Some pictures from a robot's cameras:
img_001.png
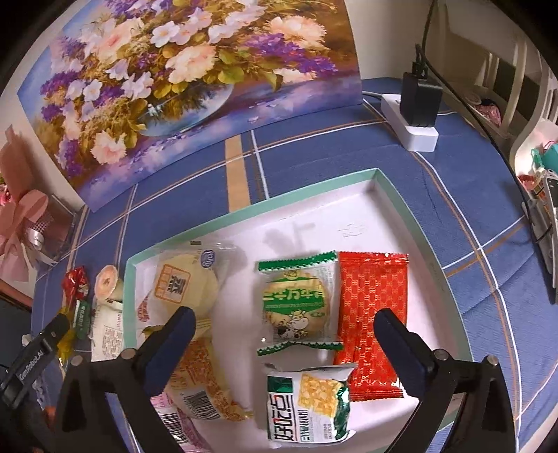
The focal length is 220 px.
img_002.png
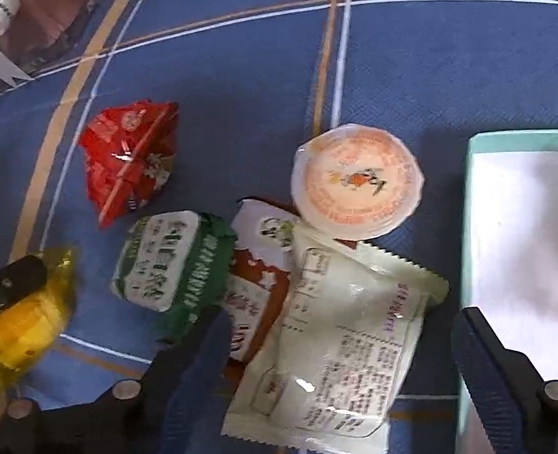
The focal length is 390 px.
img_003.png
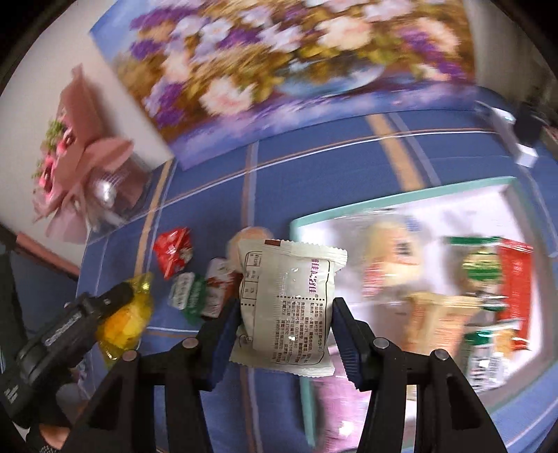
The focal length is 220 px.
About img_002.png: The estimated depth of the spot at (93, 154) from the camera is 180 mm.
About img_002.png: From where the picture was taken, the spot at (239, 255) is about 161 mm away.
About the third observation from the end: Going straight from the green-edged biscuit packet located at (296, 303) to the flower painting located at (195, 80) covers 316 mm.
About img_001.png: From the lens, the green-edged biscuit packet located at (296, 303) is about 150 mm away.
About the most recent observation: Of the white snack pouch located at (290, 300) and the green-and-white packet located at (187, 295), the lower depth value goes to the white snack pouch.
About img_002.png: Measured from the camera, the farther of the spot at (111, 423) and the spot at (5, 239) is the spot at (5, 239).
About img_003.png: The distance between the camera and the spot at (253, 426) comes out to 164 mm.
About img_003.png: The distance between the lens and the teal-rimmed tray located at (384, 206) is 190 mm.
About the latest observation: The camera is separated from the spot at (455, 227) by 171 mm.
